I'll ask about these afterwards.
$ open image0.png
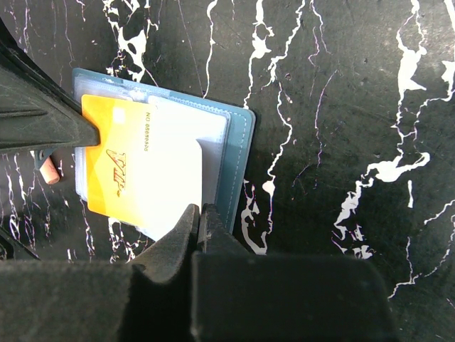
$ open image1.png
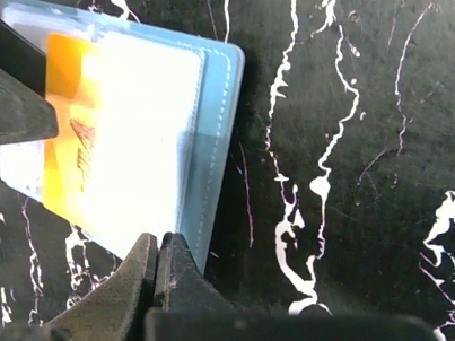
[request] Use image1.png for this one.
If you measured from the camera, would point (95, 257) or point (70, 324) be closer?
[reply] point (70, 324)
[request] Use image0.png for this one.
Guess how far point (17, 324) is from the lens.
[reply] about 1.1 inches
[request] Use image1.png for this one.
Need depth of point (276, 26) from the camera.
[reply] about 6.7 inches
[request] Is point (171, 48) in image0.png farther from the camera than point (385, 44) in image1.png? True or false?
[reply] true
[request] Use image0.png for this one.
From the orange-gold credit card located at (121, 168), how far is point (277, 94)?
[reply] about 4.5 inches
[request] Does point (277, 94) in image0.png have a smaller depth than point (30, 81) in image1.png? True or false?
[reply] true
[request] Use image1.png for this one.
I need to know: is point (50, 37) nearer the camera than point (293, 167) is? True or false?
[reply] false
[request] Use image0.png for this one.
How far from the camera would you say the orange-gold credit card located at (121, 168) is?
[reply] about 8.0 inches
